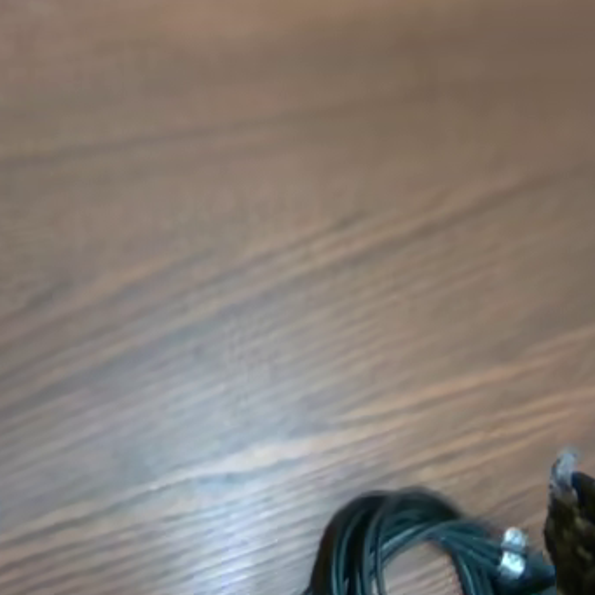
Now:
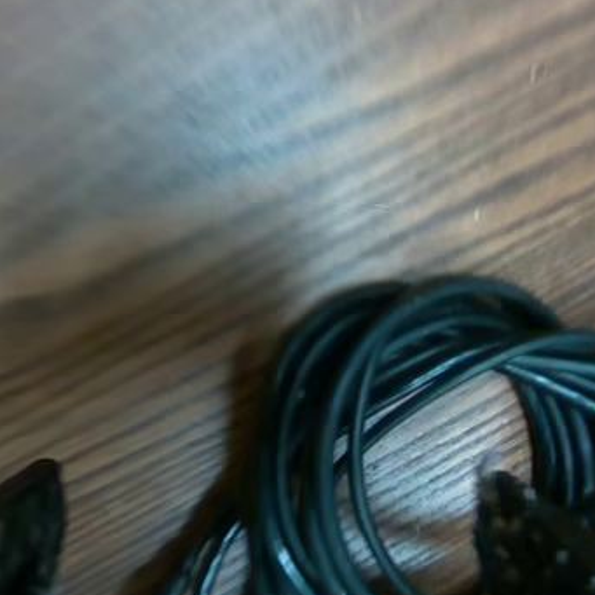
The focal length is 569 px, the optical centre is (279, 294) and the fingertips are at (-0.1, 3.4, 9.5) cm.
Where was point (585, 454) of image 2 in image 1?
out of view
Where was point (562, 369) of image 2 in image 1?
[470, 540]
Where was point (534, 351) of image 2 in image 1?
[452, 528]
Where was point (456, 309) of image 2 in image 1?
[416, 505]
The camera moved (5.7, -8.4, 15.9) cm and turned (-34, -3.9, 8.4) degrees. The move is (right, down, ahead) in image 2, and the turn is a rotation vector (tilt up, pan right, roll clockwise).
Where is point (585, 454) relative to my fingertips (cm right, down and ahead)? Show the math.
Match in image 1: out of view, so can't triangulate
Depth by eye ~ 14.0 cm
Right of the camera = (x - centre x) * depth / focal length = (585 - 279) * 14.0 / 569 = 7.5 cm
Down from the camera = (y - centre y) * depth / focal length = (454 - 294) * 14.0 / 569 = 3.9 cm
From the fingertips = (right, down, depth) - fingertips = (7.5, 3.9, 14.0) - (-0.1, 3.4, 9.5) = (7.6, 0.5, 4.5) cm
Between the fingers? no
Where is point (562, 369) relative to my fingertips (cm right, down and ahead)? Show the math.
Match in image 1: (470, 540)
Lens distortion: small
Corrected for the turn = (470, 540) rotated by (34, 3.9, -8.4) degrees = (512, 158)
Disparity in y = 158 - 369 = -211 px
Pixels from centre = 158 - 294 = -136 px
Depth = (focal length * move down - pixels from centre * move ahead) / disparity = (569 * (-8.4) - (-136) * 15.9) / (-211) = (-4779.6 - (-2162.4)) / (-211) = -2617.2 / (-211) = 12.4 cm
Right of the camera = (x - centre x) * depth / focal length = (562 - 279) * 12.4 / 569 = 6.2 cm
Down from the camera = (y - centre y) * depth / focal length = (369 - 294) * 12.4 / 569 = 1.6 cm
From the fingertips = (right, down, depth) - fingertips = (6.2, 1.6, 12.4) - (-0.1, 3.4, 9.5) = (6.3, -1.8, 2.9) cm
Between the fingers? no
